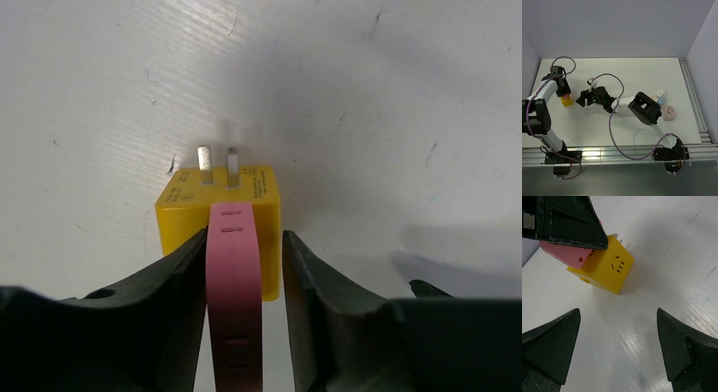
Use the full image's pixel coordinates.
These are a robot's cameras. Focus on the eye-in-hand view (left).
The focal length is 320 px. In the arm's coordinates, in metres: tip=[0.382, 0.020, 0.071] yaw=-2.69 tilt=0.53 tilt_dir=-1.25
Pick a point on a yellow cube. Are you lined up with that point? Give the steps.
Yellow cube: at (175, 216)
Where the gripper would land: (247, 236)
Error right in the image ≈ -0.033 m
Error up in the image ≈ 0.009 m
Image right, in the arm's axes = (cos(yaw), sin(yaw)) = (cos(-2.69), sin(-2.69)) = (-0.900, -0.436)
Image up, in the arm's axes = (-sin(yaw), cos(yaw)) = (0.436, -0.900)
Move = error right × image right + error up × image up = -0.033 × (-0.900, -0.436) + 0.009 × (0.436, -0.900) = (0.034, 0.006) m
Goal = tip + move = (0.382, 0.020) + (0.034, 0.006) = (0.416, 0.026) m
Length of the move = √(0.034² + 0.006²) = 0.035 m
Lined up (within 0.02 m)? 0.035 ≥ 0.02, so no
